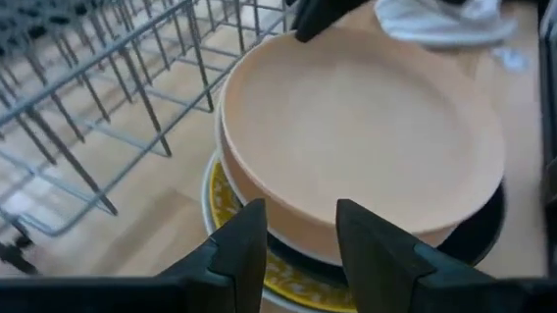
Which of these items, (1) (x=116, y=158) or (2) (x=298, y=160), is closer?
(2) (x=298, y=160)

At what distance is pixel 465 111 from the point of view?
23.8cm

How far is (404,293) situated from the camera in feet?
0.207

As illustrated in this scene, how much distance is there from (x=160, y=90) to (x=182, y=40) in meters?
0.124

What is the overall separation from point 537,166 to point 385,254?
1.079ft

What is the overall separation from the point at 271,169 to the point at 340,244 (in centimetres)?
9.9

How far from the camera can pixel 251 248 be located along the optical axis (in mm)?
72

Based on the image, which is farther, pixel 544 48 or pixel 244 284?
pixel 544 48

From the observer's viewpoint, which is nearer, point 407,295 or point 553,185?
point 407,295

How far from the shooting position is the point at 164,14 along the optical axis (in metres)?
0.204

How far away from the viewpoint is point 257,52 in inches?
9.48

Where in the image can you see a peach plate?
(359, 132)

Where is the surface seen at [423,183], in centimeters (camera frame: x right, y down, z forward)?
(9.4, 1.8, 20.7)

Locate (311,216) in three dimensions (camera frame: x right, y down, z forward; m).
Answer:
(0.017, 0.030, 0.161)

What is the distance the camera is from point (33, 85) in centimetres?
42.7

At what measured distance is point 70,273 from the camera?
252mm

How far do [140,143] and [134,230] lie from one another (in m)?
0.105

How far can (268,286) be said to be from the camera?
0.687ft
